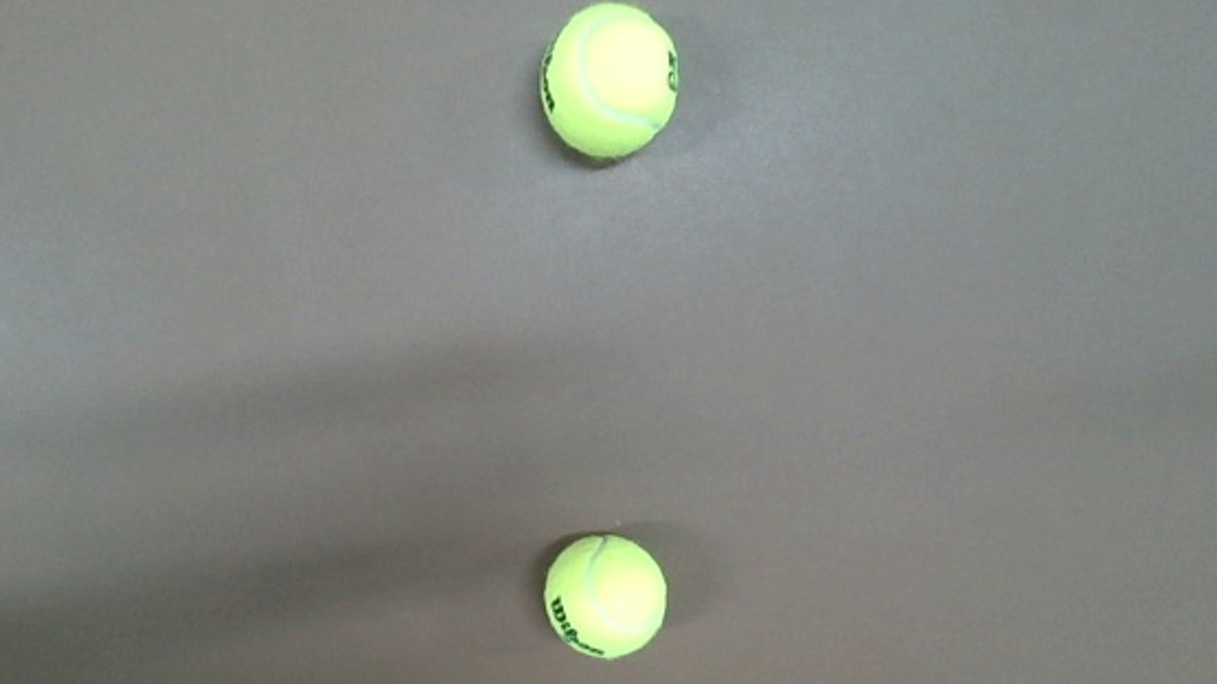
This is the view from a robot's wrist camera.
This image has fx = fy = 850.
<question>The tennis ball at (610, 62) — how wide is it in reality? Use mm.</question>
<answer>around 63 mm</answer>
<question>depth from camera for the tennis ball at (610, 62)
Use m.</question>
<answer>around 0.383 m</answer>
